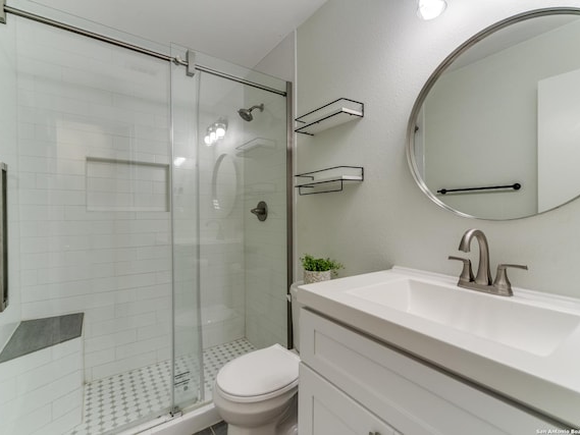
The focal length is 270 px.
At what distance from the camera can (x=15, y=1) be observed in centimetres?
135

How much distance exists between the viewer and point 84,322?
186cm

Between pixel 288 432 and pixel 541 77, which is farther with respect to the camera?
pixel 288 432

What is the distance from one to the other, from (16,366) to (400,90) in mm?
2248

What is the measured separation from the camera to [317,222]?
5.66 feet

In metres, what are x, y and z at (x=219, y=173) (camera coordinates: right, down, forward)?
(-0.50, -0.31, 1.93)

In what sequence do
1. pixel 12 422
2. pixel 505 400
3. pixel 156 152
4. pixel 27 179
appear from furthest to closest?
pixel 156 152
pixel 27 179
pixel 12 422
pixel 505 400

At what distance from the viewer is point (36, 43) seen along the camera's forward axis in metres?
1.61

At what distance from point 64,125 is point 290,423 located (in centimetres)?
223

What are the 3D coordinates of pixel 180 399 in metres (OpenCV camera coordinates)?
(-0.61, 1.03, 1.54)

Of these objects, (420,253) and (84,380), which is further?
(84,380)

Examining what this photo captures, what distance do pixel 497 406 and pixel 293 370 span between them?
101 cm

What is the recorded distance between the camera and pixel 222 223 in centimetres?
196

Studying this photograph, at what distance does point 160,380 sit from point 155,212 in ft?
3.89

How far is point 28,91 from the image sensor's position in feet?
5.36

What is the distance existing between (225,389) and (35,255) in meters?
1.50

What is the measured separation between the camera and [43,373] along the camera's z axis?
149 centimetres

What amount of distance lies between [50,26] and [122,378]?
2.22 meters

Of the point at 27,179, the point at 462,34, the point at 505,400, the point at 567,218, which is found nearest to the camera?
the point at 505,400

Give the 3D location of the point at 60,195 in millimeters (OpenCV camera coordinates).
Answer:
(-1496, -147, 1808)

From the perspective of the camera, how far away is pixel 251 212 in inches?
81.7

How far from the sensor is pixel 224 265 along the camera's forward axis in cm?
199
